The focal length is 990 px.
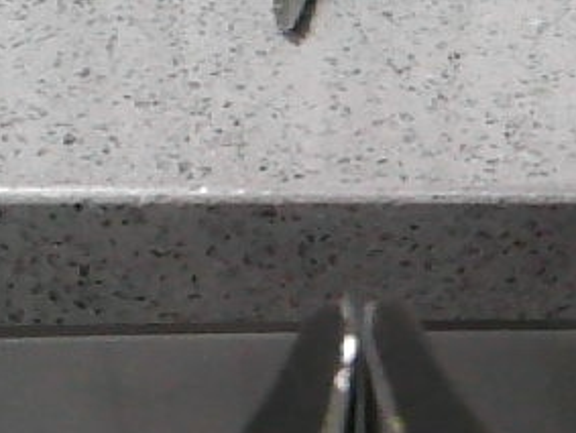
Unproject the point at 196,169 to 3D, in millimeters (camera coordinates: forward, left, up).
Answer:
(219, 20, 10)

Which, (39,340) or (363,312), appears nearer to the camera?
(363,312)

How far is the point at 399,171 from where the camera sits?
218mm

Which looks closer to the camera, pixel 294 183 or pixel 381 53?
pixel 294 183

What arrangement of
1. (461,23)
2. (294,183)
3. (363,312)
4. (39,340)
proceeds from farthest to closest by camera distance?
(461,23)
(39,340)
(294,183)
(363,312)

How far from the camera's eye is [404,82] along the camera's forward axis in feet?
0.80

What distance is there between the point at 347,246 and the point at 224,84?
0.172 feet

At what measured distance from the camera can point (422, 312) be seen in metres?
0.23

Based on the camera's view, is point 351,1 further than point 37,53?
Yes

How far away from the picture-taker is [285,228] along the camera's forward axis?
0.715 ft

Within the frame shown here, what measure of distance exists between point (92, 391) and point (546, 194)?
115 mm

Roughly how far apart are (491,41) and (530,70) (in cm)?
1.5

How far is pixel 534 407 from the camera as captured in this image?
248 millimetres

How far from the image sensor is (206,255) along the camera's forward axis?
0.22 m

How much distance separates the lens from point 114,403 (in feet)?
0.80

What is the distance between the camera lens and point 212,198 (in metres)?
0.21

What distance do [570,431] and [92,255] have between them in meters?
0.12

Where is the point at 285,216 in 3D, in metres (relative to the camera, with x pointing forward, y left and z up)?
(0.216, 0.000, 0.000)

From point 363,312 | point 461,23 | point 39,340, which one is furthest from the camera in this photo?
point 461,23

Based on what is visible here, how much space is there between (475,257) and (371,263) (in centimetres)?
2.3

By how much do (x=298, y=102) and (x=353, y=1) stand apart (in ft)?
0.17

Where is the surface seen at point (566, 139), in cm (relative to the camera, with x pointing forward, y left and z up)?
(22.8, -6.5, 1.8)

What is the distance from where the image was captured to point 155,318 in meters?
0.23
